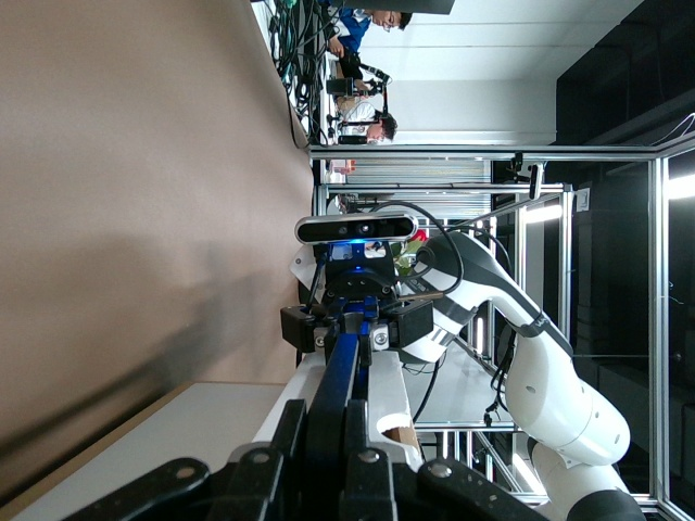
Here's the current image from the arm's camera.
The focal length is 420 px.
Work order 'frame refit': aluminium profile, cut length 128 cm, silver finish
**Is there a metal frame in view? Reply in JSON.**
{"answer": "yes"}

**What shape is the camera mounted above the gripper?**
It is a long bar with rounded ends.

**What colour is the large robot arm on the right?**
White with grey bands

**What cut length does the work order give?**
128 cm

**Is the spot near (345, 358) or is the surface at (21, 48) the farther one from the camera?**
the surface at (21, 48)

